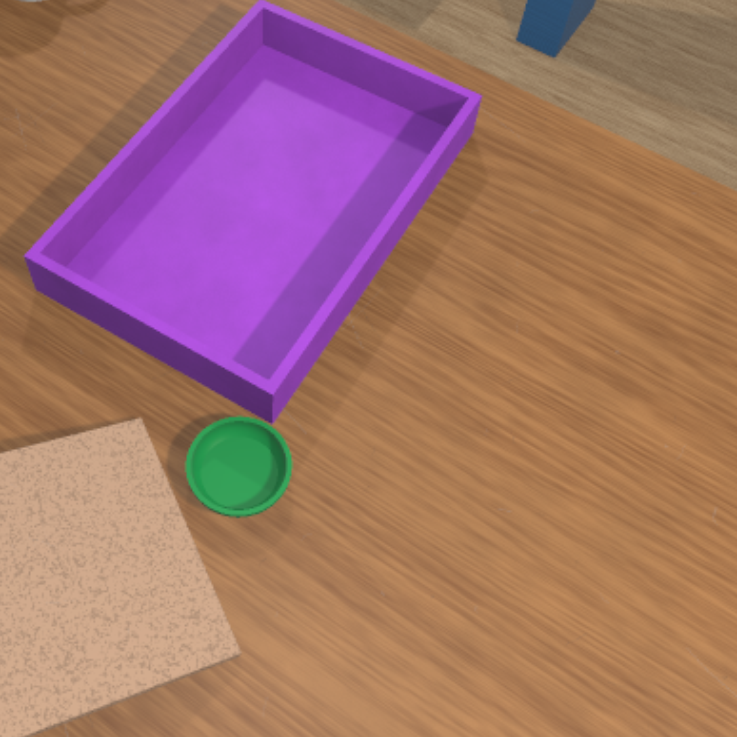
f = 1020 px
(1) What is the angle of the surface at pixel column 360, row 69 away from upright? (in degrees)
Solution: 0
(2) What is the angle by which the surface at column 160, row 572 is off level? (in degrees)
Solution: 16
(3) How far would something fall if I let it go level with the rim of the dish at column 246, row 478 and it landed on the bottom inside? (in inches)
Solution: 0.5
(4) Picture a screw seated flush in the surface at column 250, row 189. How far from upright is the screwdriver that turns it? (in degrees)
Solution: 0
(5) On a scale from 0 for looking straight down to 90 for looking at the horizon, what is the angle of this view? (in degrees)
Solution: 29
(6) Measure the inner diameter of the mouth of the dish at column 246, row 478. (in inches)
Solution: 2.4
